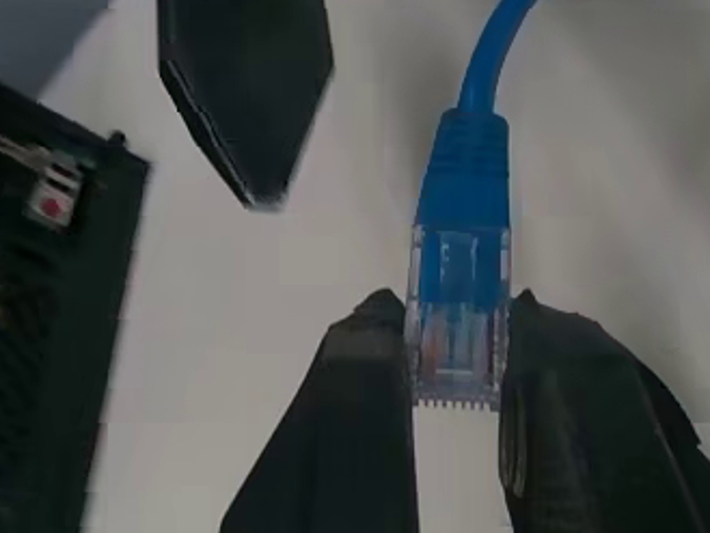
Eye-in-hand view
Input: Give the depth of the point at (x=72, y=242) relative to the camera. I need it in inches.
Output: Roughly 13.6 inches
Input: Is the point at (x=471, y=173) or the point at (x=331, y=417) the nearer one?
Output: The point at (x=331, y=417)
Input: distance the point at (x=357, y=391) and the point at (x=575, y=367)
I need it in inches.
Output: Roughly 0.8 inches
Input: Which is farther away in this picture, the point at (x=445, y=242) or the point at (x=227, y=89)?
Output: The point at (x=227, y=89)
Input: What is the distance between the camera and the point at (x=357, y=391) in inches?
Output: Roughly 2.8 inches
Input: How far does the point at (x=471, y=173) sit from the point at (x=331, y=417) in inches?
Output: Roughly 1.5 inches
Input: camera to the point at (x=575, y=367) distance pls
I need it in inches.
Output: Roughly 3.1 inches
